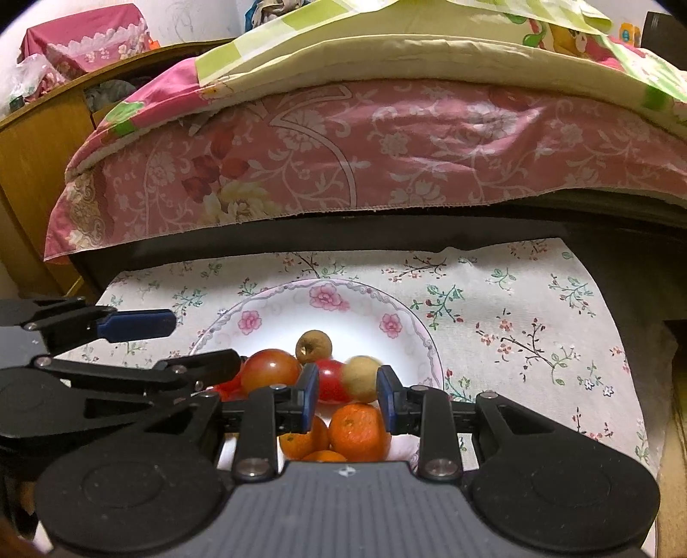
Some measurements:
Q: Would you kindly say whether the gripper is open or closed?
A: It is open.
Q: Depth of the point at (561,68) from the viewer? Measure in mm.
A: I'd estimate 167 millimeters.
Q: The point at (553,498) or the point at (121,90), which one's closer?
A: Going with the point at (553,498).
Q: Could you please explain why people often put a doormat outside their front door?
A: It lets people wipe their shoes so less dirt gets inside.
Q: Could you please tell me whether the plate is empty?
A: No, it isn't.
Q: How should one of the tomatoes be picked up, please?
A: Gently, to avoid bruising it.
